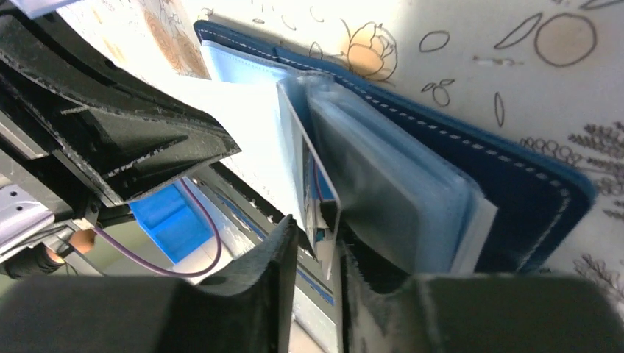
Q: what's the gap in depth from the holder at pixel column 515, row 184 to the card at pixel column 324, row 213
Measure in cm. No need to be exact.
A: About 5 cm
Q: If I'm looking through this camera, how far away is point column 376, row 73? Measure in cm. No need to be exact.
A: About 9 cm
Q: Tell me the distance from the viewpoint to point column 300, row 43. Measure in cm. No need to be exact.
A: About 11 cm
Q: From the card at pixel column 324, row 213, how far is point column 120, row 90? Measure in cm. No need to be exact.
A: About 13 cm
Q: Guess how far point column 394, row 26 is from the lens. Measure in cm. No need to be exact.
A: About 8 cm
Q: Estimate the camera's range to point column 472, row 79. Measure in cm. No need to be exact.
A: About 7 cm
